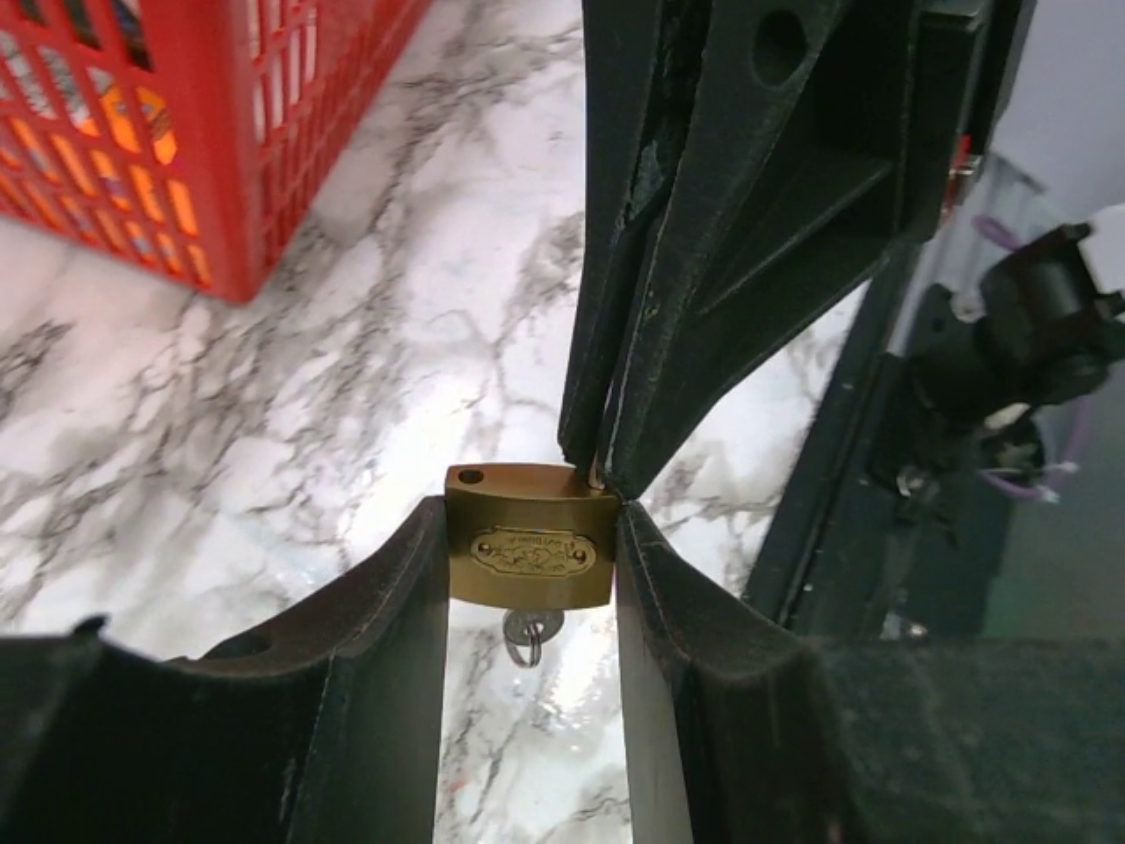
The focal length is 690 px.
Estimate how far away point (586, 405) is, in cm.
13.3
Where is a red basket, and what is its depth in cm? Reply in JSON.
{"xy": [220, 174], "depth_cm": 25.8}
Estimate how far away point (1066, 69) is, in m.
0.568
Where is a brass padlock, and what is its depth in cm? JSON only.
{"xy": [533, 531], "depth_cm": 14.0}
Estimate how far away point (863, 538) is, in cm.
44.2
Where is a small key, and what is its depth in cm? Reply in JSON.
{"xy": [529, 628], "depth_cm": 15.7}
